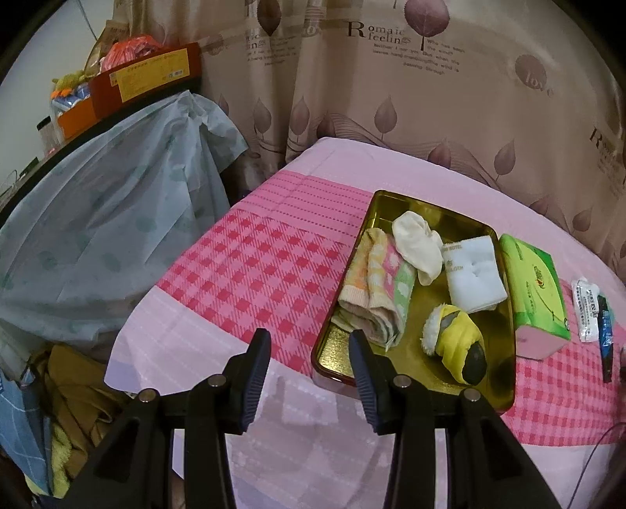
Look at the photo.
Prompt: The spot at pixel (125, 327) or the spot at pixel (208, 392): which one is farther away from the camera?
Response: the spot at pixel (125, 327)

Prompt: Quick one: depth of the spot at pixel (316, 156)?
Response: Roughly 17.7 inches from the viewpoint.

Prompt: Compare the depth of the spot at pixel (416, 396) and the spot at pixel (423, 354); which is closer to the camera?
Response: The spot at pixel (416, 396) is the nearer one.

